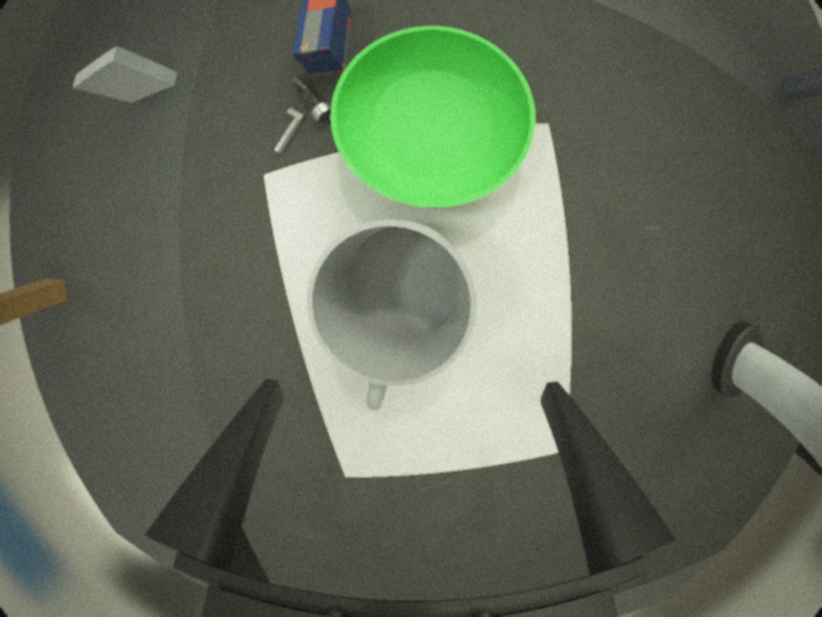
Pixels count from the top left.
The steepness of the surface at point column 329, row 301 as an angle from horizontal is 90°.
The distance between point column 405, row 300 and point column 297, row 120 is 16 cm.
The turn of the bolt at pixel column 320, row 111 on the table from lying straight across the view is 54°.
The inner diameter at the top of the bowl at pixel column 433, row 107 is 12 cm.
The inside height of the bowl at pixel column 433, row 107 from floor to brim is 3 cm.
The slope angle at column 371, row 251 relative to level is 0°.
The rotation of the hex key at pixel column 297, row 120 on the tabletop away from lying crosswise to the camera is 55°.
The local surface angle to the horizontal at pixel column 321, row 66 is 90°.
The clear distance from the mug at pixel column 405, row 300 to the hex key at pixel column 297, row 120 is 10 cm.
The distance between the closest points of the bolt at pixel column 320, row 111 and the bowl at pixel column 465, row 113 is 2 cm.
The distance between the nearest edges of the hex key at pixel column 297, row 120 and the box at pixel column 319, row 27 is 3 cm.
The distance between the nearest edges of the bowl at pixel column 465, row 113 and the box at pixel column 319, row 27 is 2 cm.
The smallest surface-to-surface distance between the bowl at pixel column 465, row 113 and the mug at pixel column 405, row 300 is 1 cm.
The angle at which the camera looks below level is 74°.
